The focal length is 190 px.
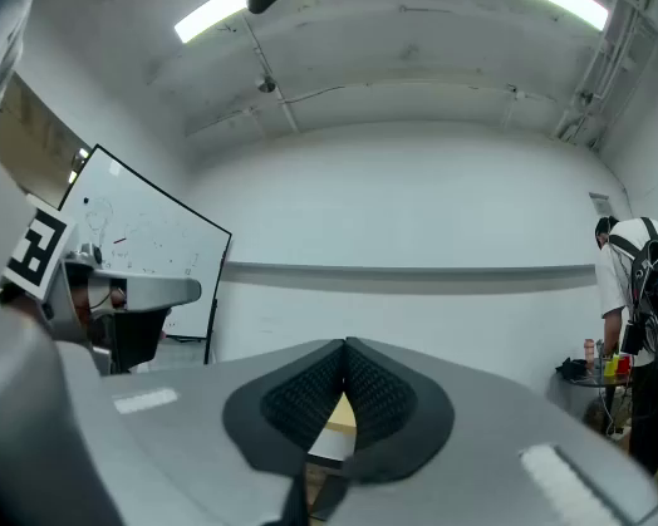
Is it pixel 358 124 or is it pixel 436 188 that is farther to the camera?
pixel 358 124

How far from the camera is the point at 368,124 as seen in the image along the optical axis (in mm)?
1677

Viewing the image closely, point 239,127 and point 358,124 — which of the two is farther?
point 239,127

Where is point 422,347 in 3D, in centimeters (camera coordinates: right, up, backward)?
(59.6, -55.9, -110.3)

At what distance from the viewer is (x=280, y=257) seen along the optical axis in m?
1.417

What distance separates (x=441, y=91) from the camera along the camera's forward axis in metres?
1.165

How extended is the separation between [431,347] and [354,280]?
69.5cm

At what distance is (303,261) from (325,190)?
642 millimetres

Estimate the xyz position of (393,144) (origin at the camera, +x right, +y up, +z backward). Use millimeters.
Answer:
(591, 1095, -1498)

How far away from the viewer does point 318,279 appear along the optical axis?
1.454m

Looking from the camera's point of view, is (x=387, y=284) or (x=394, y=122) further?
(x=394, y=122)

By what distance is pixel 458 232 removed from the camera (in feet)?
3.620

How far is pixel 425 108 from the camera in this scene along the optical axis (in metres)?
1.385

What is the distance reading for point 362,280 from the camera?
1359 mm

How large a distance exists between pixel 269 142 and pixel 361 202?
154.2cm

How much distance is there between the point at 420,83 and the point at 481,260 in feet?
5.140

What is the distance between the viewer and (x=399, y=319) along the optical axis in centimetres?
120.3
